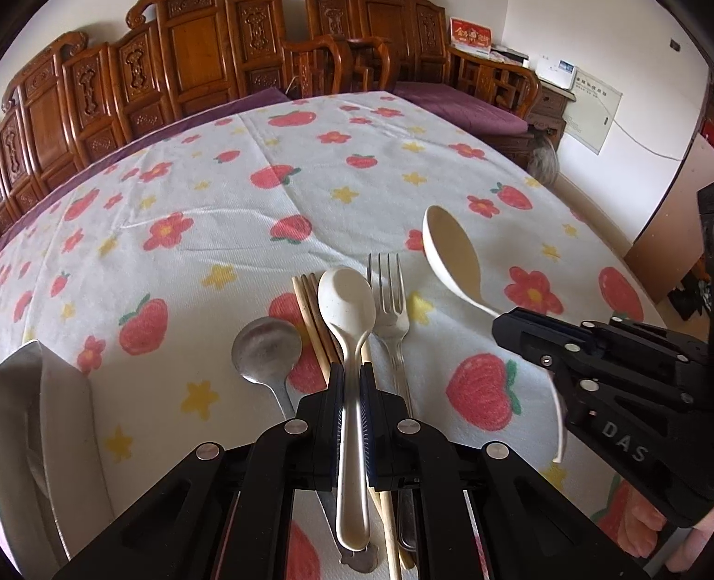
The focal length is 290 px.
Measured from the camera, the spot at pixel (294, 156) is 0.306 metres away.
The Euclidean distance from the spot at pixel (457, 179) to the spot at pixel (248, 173) measures 0.233 metres.
Measured from the camera, the spot at pixel (176, 469) is 0.052 metres away.
From the look of it, the spot at pixel (241, 292) is 0.188 metres from the camera.
The range from the camera to the spot at pixel (451, 240) is 0.163 metres.
As the crow flies, the spot at pixel (294, 156) to the spot at pixel (451, 240) is 0.232 metres.
